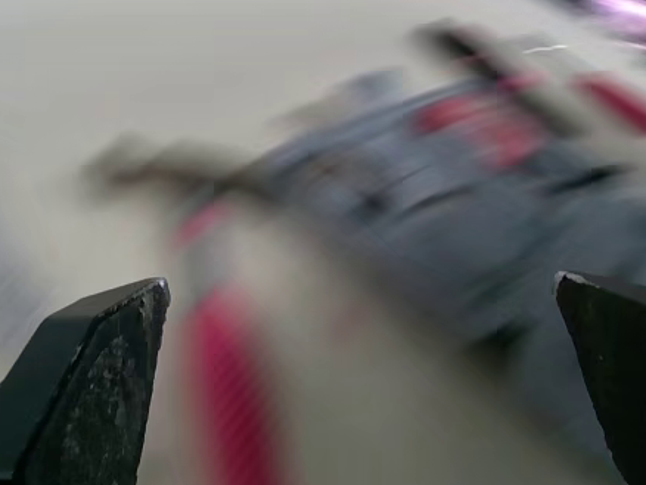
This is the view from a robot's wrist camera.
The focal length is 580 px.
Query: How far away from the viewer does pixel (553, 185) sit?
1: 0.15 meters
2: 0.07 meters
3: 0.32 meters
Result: 3: 0.32 meters
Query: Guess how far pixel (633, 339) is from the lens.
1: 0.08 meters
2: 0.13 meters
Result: 1: 0.08 meters
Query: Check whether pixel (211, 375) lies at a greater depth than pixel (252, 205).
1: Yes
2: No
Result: 2: No
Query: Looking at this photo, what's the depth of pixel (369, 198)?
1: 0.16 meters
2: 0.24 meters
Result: 2: 0.24 meters
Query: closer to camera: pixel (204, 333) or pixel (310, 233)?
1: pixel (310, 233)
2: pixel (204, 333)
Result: 2: pixel (204, 333)
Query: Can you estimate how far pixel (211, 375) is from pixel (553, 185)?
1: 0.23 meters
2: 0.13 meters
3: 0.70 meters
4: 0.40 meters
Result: 1: 0.23 meters
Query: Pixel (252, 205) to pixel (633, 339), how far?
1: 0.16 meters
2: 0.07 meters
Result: 1: 0.16 meters
